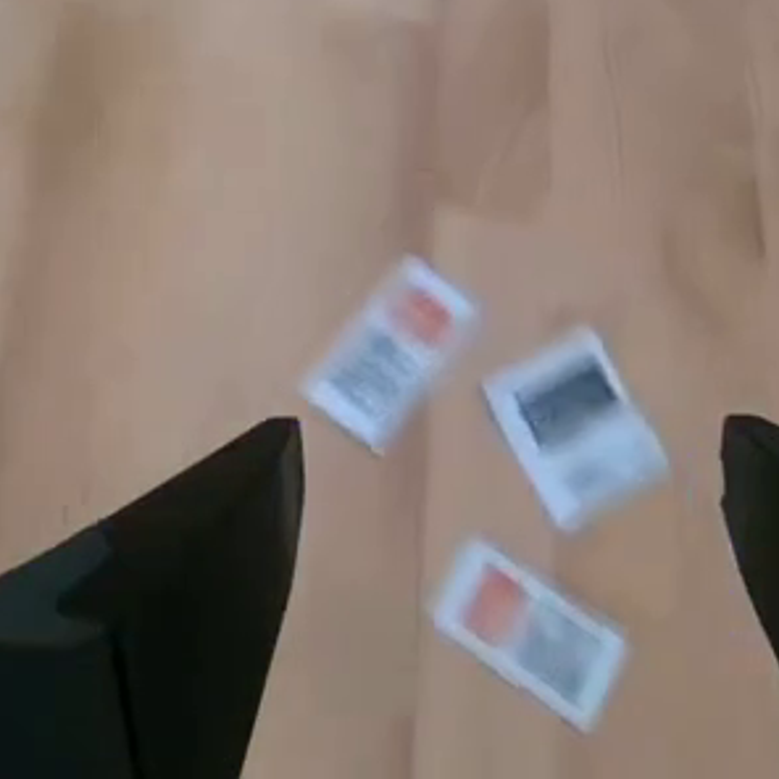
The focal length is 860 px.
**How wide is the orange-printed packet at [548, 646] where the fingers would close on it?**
32 mm.

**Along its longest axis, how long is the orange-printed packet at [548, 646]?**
65 mm.

